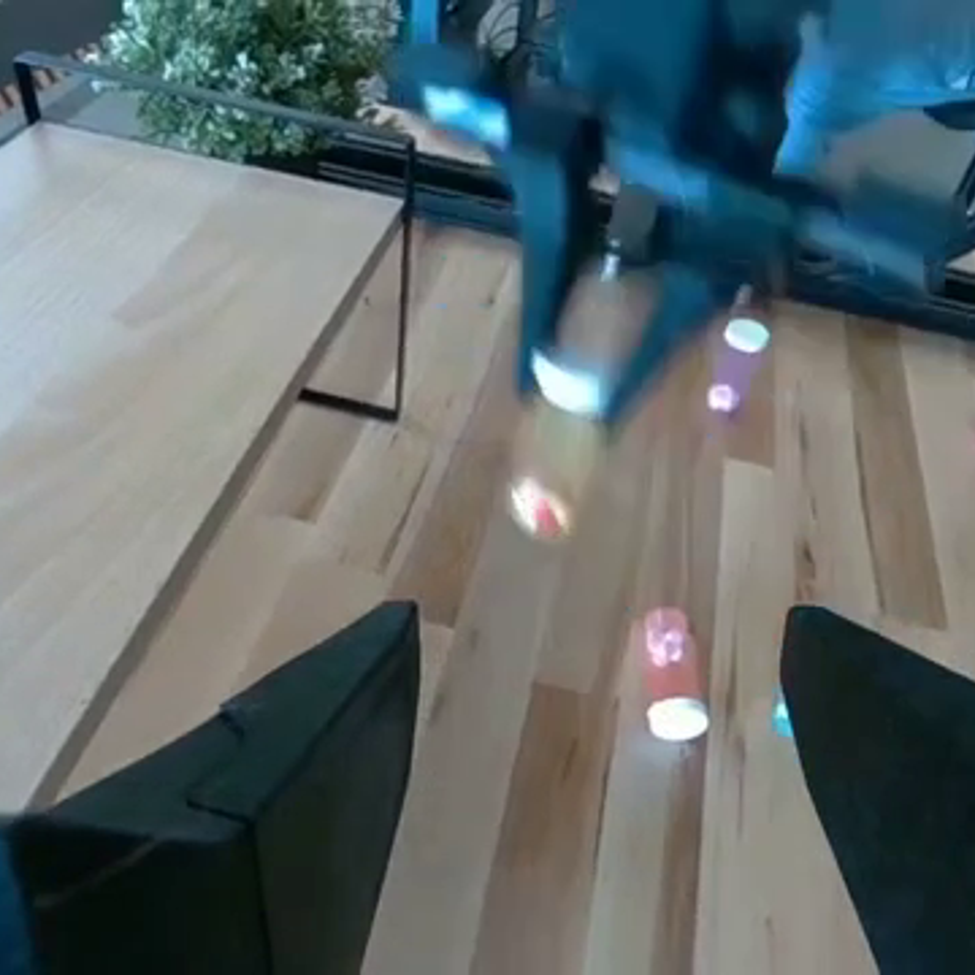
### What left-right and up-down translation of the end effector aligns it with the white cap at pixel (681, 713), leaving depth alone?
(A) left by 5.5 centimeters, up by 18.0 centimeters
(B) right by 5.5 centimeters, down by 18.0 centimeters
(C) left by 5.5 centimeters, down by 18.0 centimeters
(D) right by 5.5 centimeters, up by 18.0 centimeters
B

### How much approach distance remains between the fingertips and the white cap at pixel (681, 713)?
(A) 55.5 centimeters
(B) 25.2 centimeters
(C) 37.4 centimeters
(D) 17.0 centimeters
B

